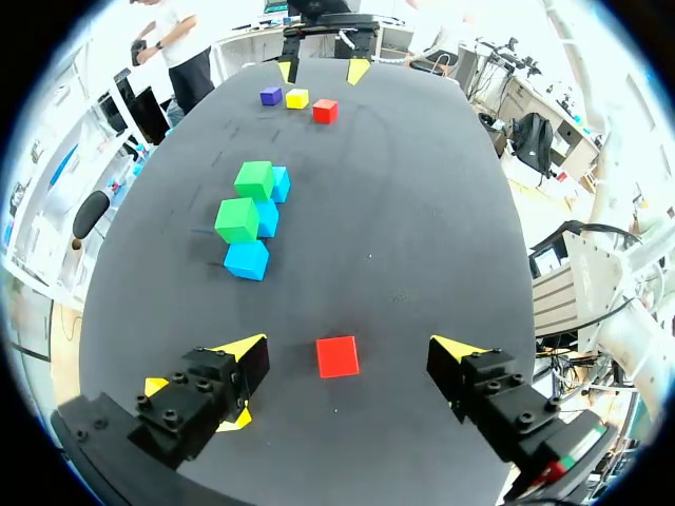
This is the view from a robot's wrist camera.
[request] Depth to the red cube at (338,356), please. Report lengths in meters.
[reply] 0.155 metres.
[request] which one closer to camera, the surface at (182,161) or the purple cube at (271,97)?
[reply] The surface at (182,161).
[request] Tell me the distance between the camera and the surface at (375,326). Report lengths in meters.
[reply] 0.192 metres.
